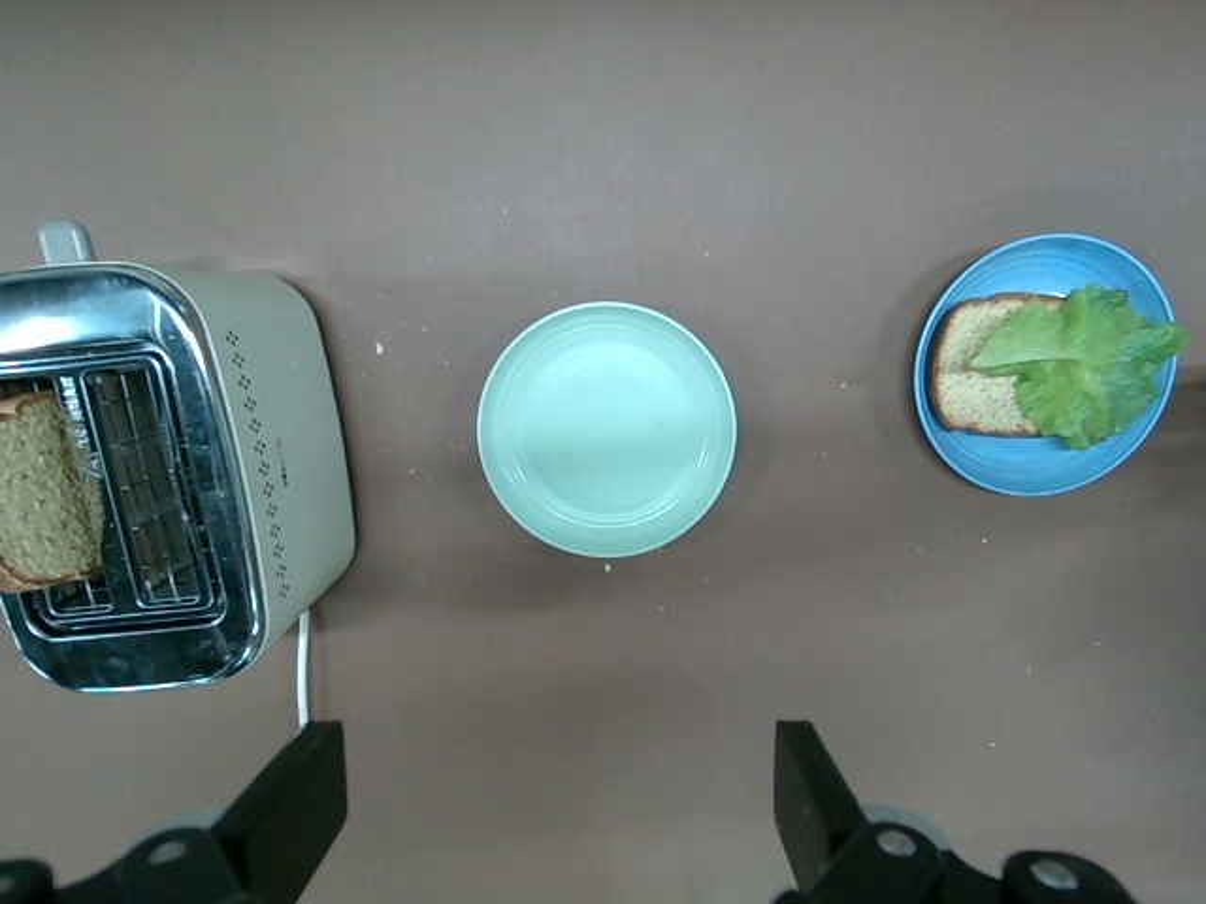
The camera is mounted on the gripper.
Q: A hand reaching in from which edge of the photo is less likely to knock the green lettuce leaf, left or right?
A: Left
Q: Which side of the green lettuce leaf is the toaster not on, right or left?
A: Right
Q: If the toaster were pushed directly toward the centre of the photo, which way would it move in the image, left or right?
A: Right
